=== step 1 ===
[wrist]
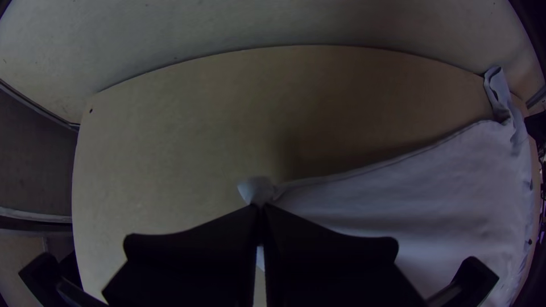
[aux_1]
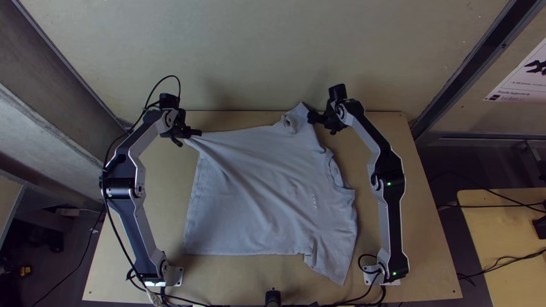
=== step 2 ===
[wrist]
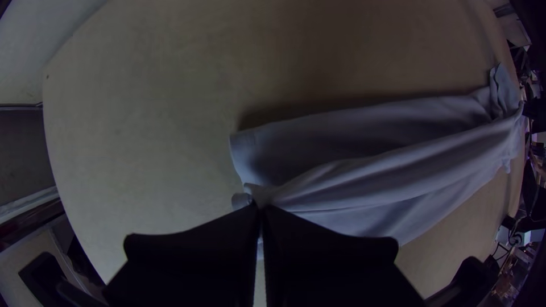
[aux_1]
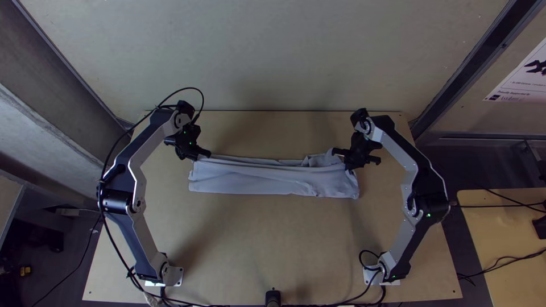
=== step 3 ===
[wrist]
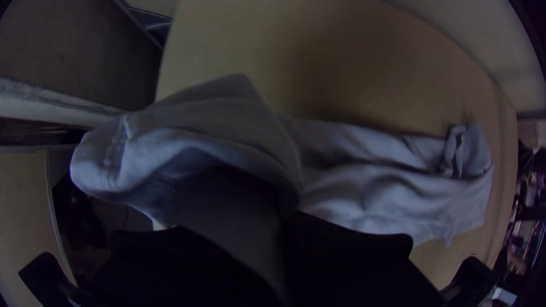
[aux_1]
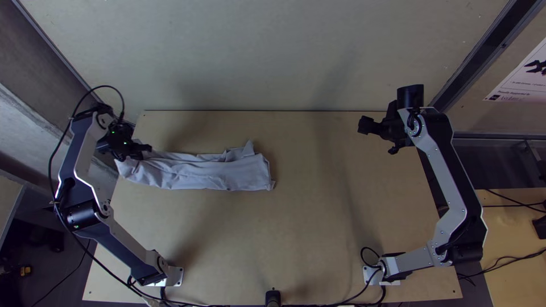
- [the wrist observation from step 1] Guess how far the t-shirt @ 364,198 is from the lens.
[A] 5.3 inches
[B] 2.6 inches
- A
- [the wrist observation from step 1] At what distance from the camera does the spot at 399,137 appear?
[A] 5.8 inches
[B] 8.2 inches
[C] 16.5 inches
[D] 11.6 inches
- A
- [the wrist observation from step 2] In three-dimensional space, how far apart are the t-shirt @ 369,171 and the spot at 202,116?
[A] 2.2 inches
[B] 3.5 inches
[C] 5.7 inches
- C
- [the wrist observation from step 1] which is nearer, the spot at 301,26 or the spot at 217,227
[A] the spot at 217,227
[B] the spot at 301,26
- A
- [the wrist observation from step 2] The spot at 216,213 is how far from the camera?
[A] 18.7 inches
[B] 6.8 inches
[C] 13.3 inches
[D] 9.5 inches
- B
